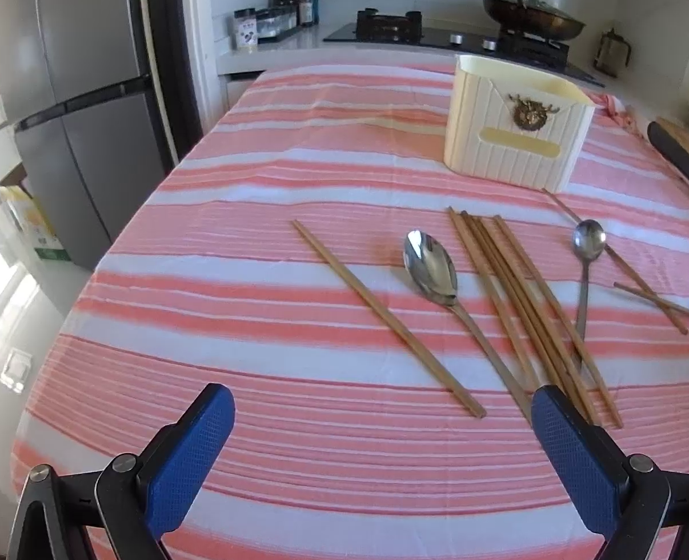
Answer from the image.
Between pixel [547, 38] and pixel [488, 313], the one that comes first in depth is pixel [488, 313].
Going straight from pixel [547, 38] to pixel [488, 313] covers 94.8 centimeters.
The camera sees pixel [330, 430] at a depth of 19.6 centimeters.
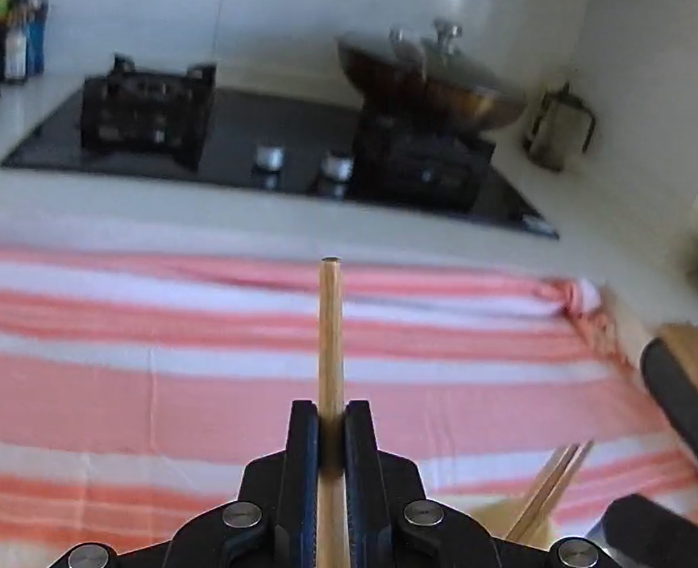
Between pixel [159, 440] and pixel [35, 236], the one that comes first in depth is pixel [159, 440].
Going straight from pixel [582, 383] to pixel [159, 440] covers 43.4 centimeters.
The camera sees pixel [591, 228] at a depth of 77.0 centimeters.
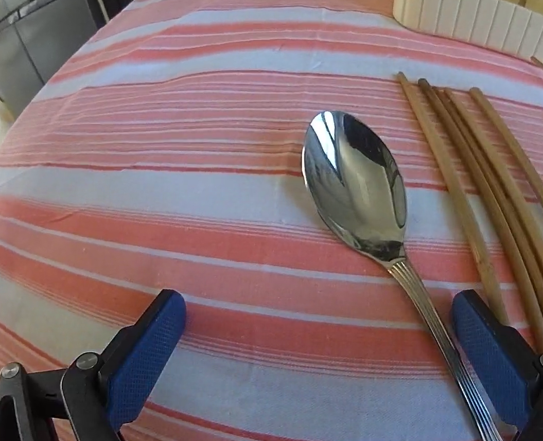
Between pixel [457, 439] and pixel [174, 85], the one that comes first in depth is pixel [457, 439].
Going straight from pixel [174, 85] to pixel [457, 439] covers 24.0 centimeters.
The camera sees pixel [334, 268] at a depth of 11.7 centimeters.
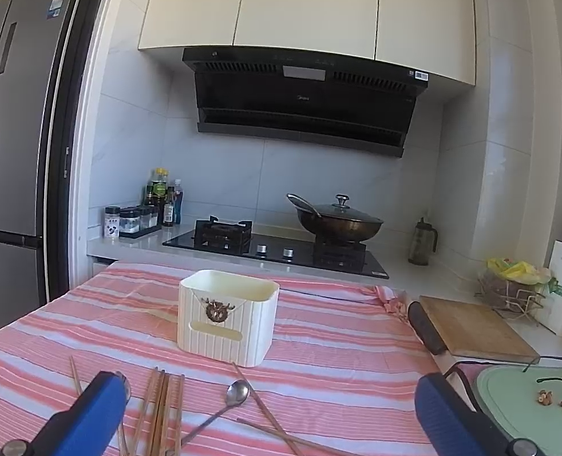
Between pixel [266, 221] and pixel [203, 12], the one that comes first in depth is pixel [203, 12].
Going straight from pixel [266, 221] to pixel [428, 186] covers 75.4 centimeters.
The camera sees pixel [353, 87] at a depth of 126.1 centimeters.
